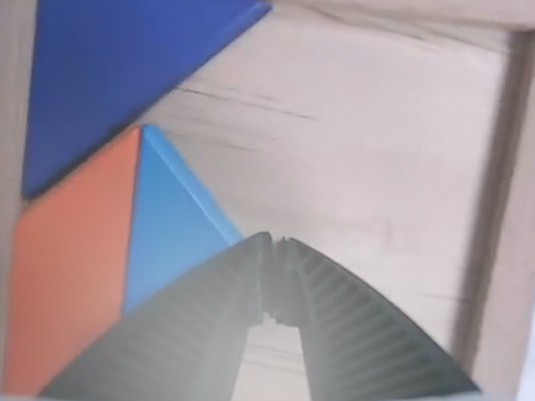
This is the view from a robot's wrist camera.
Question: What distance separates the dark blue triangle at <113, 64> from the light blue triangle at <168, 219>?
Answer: 3.5cm.

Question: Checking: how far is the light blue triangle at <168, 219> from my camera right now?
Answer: 12.6cm.

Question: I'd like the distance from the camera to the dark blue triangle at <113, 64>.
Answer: 12.1cm.

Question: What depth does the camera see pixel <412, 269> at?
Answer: 12.9cm.

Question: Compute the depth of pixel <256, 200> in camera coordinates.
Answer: 13.0cm.

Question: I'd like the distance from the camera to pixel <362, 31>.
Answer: 11.9cm.

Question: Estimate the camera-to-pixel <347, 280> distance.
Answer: 11.1cm.

